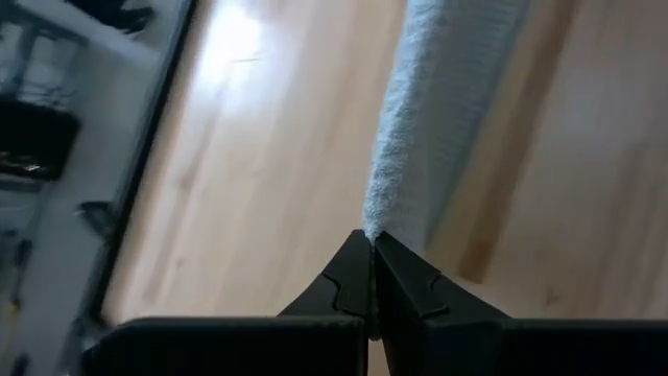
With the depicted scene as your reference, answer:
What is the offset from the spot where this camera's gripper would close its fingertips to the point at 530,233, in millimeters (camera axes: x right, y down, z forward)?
(118, 9, 113)

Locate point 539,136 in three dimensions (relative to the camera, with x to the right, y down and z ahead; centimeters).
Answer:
(13.7, -3.7, 22.8)

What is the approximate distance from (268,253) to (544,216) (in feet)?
0.75

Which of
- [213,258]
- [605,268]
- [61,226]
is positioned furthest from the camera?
[61,226]

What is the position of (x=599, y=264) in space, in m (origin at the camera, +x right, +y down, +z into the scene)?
(0.160, 0.045, 0.203)

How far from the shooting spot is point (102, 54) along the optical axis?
2.46 meters

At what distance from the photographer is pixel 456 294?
0.07 m

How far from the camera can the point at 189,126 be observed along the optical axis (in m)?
0.40

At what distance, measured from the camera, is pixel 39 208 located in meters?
2.55

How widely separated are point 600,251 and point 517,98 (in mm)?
113

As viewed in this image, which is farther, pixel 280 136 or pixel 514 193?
pixel 280 136

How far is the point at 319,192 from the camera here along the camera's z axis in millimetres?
303

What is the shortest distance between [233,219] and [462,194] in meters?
0.22

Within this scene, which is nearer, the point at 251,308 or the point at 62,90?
the point at 251,308

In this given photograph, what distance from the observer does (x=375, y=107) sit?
0.949 ft

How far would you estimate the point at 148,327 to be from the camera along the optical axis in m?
0.04

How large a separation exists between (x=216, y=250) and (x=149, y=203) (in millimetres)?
132

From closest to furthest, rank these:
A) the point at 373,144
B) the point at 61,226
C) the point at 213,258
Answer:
the point at 373,144, the point at 213,258, the point at 61,226

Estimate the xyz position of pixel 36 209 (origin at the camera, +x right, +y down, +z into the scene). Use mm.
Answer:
(-2308, 141, 2564)

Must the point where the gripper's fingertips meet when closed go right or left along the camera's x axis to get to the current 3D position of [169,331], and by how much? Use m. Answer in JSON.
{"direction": "left", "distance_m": 0.027}

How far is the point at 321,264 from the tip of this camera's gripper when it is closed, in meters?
0.19

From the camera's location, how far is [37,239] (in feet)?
8.10

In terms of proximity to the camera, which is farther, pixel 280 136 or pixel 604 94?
pixel 280 136

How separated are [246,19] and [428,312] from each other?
15.97 inches

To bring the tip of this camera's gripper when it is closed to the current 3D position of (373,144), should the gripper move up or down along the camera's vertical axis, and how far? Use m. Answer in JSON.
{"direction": "up", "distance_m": 0.058}

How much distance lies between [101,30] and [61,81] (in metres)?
0.53

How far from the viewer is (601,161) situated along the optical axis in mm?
210
